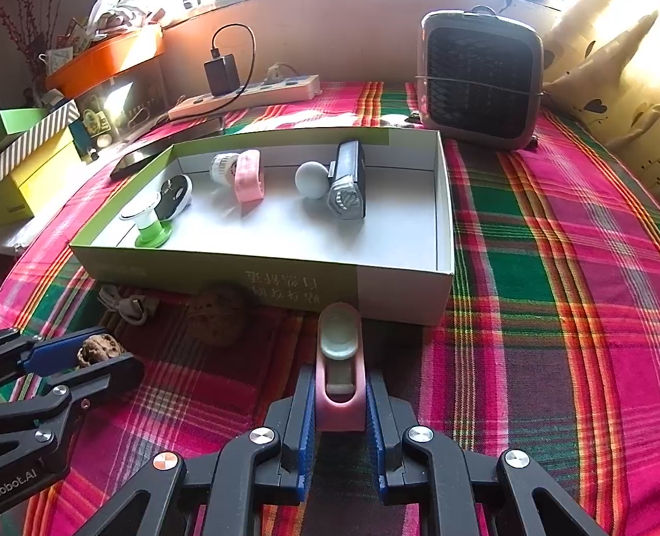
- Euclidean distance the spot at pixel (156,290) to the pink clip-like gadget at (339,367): 134 mm.
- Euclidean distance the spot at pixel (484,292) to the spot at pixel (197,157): 265 mm.
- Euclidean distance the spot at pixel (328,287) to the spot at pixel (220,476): 89 mm.
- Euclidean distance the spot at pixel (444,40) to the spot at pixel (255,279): 256 mm.
